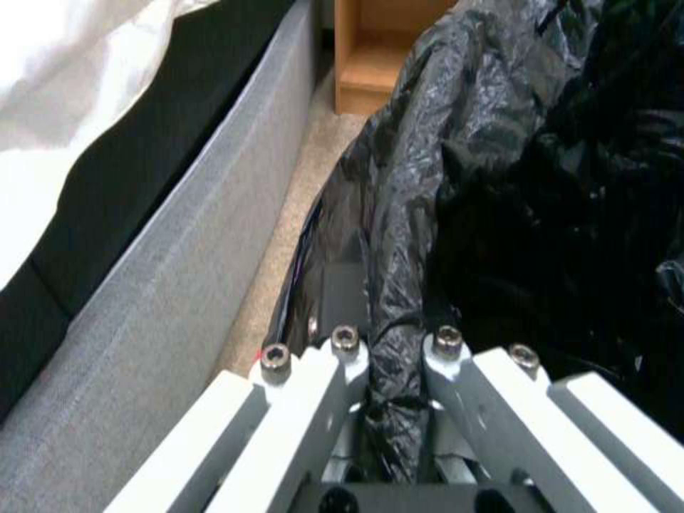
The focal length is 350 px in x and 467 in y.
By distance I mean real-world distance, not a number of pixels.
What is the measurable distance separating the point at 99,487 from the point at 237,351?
21.4 cm

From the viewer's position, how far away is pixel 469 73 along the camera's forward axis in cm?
14.0

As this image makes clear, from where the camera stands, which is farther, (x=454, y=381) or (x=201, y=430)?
(x=454, y=381)

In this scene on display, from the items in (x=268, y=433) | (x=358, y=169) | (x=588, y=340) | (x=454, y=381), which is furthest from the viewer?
(x=588, y=340)

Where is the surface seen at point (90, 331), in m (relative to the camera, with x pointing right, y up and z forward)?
(-0.226, -0.050, 0.307)

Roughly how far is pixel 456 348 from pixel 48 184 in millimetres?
224

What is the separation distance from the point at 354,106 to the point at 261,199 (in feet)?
1.38

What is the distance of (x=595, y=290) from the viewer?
0.705ft

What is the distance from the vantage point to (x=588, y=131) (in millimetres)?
171

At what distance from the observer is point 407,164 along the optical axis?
0.12 metres

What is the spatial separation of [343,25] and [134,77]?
0.65 m

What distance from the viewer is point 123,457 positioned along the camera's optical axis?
0.34 m

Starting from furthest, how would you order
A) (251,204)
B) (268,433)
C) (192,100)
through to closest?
(251,204)
(192,100)
(268,433)

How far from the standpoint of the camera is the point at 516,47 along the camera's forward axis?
0.14 metres

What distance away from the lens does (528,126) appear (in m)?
0.14

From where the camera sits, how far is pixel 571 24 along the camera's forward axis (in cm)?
14.7

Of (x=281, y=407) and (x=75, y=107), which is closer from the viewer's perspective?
(x=281, y=407)

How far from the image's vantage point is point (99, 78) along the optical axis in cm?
21.8

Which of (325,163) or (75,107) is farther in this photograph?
(325,163)

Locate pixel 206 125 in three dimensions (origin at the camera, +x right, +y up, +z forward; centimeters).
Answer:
(-18.8, 13.6, 47.7)

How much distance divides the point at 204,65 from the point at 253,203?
159 mm

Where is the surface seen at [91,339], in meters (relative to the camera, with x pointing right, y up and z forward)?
(-0.223, -0.055, 0.303)

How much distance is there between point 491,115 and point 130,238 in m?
0.36
